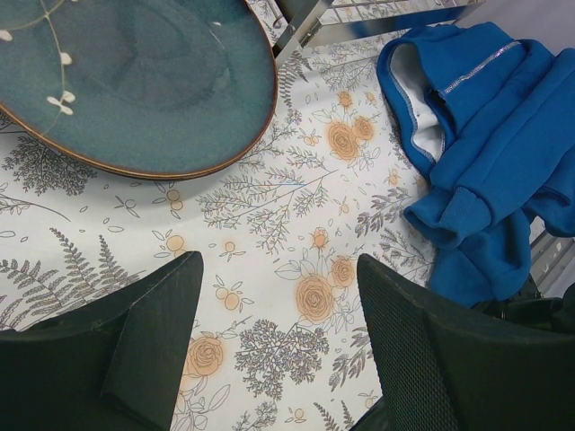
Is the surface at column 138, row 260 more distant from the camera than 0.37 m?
no
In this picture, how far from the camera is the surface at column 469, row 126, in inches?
16.6 in
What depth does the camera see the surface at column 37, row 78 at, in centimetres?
21.3 cm
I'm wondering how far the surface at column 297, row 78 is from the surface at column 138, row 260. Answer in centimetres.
24.6 cm
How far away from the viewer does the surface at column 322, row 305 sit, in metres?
0.308 m
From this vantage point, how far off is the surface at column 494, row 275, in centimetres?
35.4 cm
